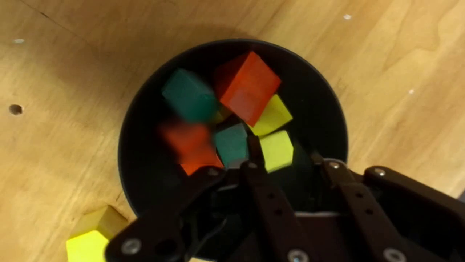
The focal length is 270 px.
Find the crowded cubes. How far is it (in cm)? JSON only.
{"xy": [251, 88], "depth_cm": 18.5}
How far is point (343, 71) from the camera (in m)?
0.261
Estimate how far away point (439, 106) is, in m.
0.288
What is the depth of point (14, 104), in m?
0.220
